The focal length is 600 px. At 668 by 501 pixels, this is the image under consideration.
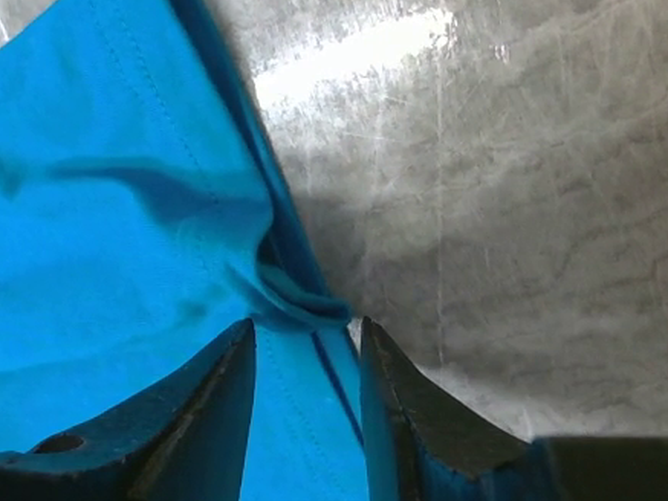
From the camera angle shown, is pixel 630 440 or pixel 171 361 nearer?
pixel 630 440

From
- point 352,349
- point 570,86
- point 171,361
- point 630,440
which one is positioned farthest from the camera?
point 171,361

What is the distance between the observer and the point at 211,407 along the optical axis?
0.320 ft

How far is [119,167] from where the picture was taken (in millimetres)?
159

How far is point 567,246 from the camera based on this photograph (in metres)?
0.12

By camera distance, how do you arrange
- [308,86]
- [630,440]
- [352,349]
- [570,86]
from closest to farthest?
[630,440]
[570,86]
[308,86]
[352,349]

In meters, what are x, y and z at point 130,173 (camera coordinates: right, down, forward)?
(-0.053, -0.020, 0.157)

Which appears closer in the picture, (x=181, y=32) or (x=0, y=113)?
(x=181, y=32)

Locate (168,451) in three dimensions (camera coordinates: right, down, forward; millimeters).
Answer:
(-20, 25, 74)

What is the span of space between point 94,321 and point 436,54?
0.13 meters

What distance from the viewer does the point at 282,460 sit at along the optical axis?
18.1cm

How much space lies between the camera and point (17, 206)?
0.585 feet

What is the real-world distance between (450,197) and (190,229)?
0.215ft

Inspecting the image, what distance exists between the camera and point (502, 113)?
0.385ft

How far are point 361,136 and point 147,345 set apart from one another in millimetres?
99

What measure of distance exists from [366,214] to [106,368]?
11.6 centimetres

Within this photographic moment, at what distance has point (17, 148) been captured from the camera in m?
0.17

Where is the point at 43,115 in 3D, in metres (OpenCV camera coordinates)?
(-0.078, -0.036, 0.161)

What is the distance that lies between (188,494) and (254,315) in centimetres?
7.2

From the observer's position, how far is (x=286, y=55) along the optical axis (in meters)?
0.13

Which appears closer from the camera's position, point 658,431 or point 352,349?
point 658,431

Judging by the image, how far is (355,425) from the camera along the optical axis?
6.46 inches

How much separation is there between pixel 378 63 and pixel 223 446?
0.267 feet
